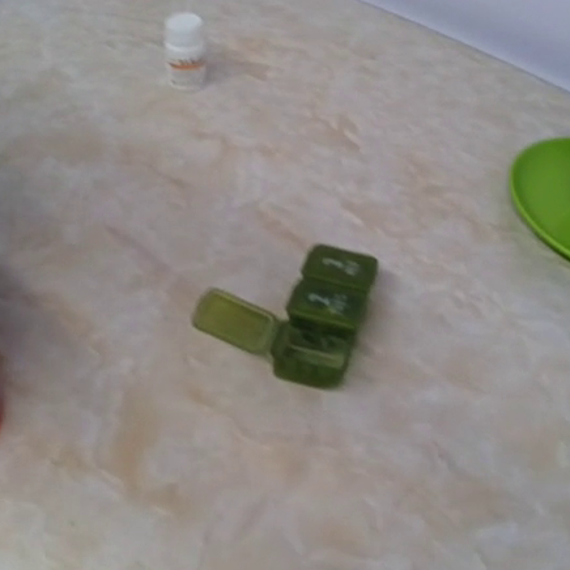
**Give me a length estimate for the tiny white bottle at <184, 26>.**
6.2 cm end to end.

